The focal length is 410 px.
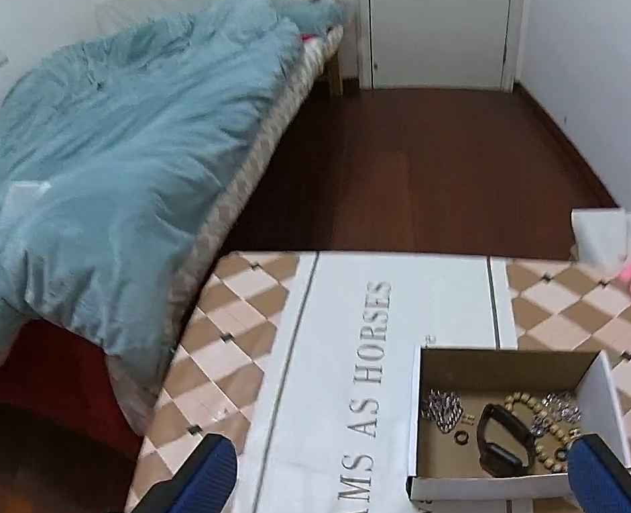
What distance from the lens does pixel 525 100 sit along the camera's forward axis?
2.042 metres

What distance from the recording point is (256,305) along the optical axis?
0.507 meters

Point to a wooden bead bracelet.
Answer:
[533,403]

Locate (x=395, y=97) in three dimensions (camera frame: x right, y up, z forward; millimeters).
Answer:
(419, 917, 2208)

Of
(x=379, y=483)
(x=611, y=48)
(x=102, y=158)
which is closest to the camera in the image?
(x=379, y=483)

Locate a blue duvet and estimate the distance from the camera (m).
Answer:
[62, 211], 0.462 m

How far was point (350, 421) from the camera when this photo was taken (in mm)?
371

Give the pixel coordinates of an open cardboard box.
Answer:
(421, 399)

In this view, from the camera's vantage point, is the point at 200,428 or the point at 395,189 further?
the point at 395,189

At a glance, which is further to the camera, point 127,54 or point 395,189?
point 127,54

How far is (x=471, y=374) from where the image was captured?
1.155 ft

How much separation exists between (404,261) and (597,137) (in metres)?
1.283

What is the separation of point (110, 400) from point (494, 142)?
5.816ft

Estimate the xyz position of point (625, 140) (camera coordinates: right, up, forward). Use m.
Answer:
(0.994, 0.436, 1.051)

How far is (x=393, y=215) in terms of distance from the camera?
135.3 centimetres

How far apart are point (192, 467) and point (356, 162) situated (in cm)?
163.6

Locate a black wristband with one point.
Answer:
(505, 440)

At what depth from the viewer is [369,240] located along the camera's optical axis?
1.272m

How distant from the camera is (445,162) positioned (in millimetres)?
1588

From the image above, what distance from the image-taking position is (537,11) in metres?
1.693

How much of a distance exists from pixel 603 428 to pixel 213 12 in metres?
2.015
